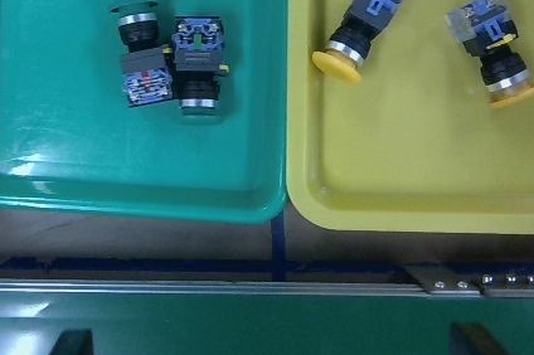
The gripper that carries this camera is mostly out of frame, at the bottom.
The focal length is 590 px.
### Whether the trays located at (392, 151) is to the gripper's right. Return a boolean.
True

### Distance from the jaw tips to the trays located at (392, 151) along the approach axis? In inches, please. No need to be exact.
Roughly 11 in ahead of the tips.

